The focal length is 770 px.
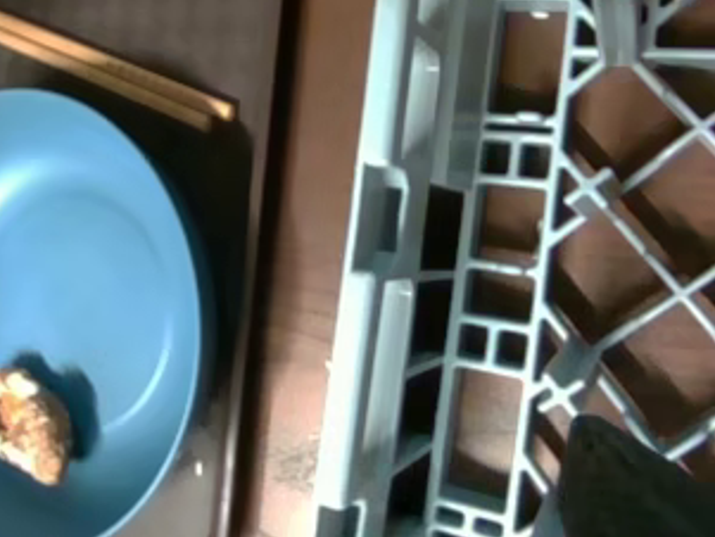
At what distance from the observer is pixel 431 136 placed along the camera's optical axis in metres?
0.24

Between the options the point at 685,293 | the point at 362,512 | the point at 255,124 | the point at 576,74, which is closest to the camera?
the point at 362,512

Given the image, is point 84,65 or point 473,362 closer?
point 473,362

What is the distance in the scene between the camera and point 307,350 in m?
0.33

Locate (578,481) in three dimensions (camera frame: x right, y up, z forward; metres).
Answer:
(0.022, -0.022, 0.086)

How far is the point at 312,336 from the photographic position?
328mm

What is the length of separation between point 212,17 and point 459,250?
0.15 meters

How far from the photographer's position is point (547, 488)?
0.09 metres

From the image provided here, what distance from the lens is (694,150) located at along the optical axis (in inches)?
10.88

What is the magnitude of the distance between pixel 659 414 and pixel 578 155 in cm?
9.3

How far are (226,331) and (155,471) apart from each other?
64mm

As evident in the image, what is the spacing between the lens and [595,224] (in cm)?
28.8

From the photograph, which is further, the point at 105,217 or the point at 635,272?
the point at 105,217

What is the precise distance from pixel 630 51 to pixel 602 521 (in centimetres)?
20.6

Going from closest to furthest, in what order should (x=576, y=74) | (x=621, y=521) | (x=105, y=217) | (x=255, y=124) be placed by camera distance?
(x=621, y=521)
(x=576, y=74)
(x=255, y=124)
(x=105, y=217)

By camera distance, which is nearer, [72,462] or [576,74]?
[576,74]

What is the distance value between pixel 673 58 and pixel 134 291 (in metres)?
0.24

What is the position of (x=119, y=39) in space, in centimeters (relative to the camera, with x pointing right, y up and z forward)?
(-11.4, 11.0, 35.2)

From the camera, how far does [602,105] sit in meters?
0.29

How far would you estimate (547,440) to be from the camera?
297mm

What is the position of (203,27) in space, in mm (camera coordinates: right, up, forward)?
(-70, 109, 337)

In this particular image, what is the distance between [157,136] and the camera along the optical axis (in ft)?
1.13

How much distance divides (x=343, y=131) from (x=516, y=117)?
7.6cm
